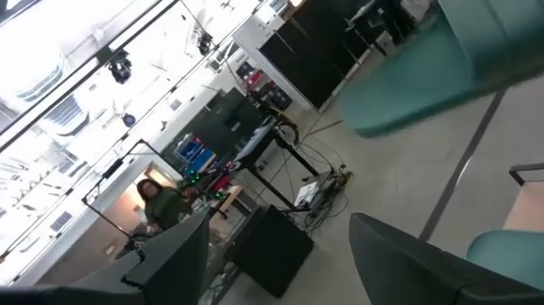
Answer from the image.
Can you see if the teal slide at (476, 51) is left of the fingertips? True or false?

false

how far ahead along the gripper direction is the teal slide at (476, 51)
(in metres)

about 0.148 m

